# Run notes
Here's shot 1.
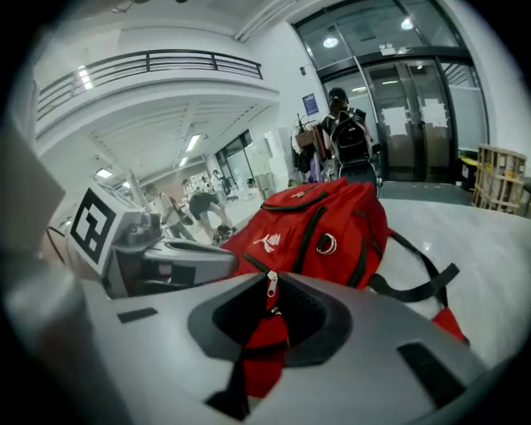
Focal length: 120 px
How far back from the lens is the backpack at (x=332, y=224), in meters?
~0.19 m
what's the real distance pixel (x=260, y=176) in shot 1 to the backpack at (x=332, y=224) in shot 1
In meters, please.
~3.30 m
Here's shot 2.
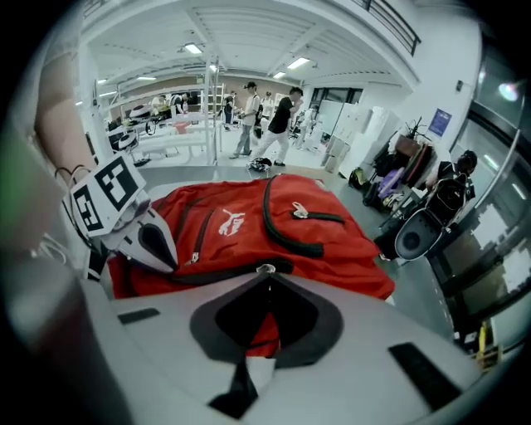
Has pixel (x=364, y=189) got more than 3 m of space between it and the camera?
No
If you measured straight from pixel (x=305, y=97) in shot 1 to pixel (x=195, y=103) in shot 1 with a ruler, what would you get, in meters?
~2.20 m
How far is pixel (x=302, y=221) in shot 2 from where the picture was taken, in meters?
~0.17 m
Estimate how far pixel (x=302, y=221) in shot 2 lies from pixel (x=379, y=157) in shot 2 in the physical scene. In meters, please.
~2.53 m
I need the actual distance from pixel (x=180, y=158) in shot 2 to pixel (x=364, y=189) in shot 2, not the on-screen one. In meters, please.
~3.77 m
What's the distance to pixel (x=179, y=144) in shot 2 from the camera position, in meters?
~1.49 m
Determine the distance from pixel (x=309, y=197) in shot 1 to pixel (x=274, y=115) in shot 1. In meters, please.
~3.48 m
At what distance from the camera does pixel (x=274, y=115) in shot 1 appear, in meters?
~2.73 m
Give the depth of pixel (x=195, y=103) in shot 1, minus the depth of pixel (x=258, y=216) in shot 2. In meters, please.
1.42 m
